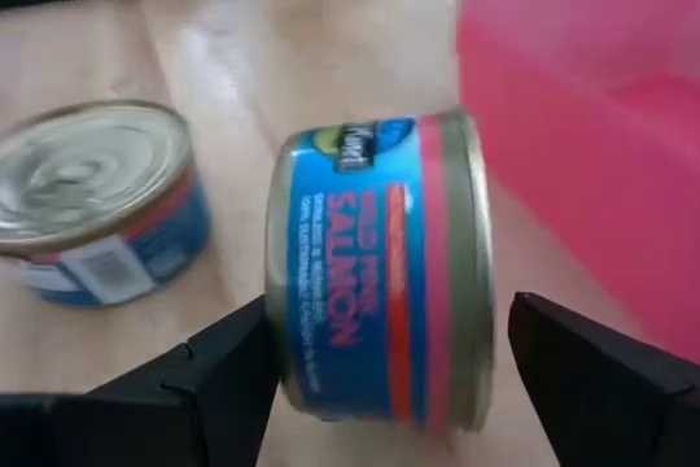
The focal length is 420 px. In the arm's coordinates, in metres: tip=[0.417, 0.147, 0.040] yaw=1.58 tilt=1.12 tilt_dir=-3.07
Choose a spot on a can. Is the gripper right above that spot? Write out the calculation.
Can: pixel (74, 196)
Going straight down, the gripper lands at: (395, 306)
Error right in the image ≈ -0.108 m
Error up in the image ≈ 0.047 m
Image right, in the arm's axes = (cos(yaw), sin(yaw)) = (cos(1.58), sin(1.58)) = (-0.009, 1.000)
Image up, in the arm's axes = (-sin(yaw), cos(yaw)) = (-1.000, -0.009)
Move = error right × image right + error up × image up = -0.108 × (-0.009, 1.000) + 0.047 × (-1.000, -0.009) = (-0.046, -0.108) m
New position = tip + move = (0.417, 0.147) + (-0.046, -0.108) = (0.371, 0.039) m
Length of the move = √((-0.046)² + (-0.108)²) = 0.117 m
Lined up (within 0.02 m)? 0.117 ≥ 0.02, so no
